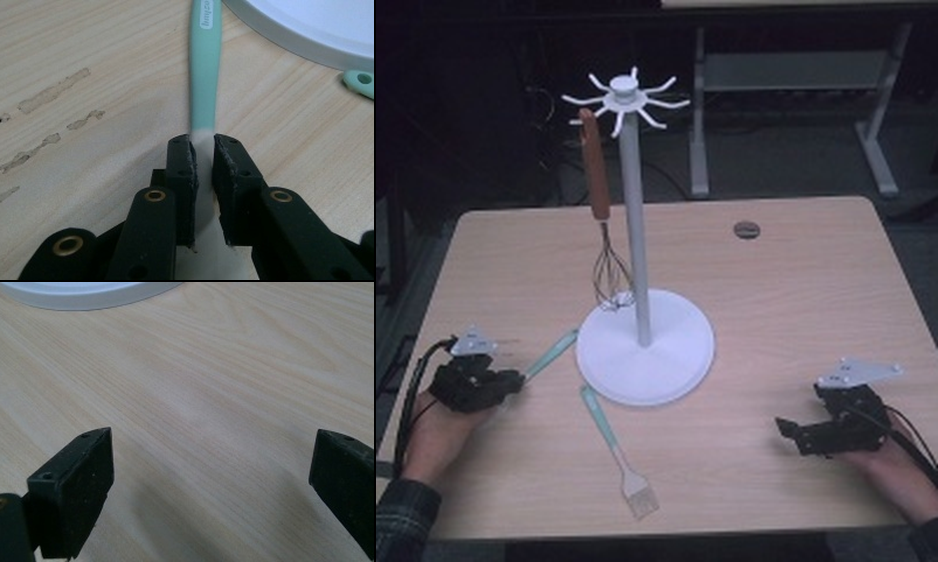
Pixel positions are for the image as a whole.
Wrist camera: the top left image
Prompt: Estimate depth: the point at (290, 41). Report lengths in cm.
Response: 14.1 centimetres

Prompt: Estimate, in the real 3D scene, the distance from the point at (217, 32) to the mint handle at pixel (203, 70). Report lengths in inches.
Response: 1.2 inches

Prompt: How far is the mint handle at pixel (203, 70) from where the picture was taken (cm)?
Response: 13.4 centimetres

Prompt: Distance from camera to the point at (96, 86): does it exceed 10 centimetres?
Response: yes

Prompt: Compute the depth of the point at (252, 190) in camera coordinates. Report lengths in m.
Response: 0.074 metres

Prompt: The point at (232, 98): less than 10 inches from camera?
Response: yes

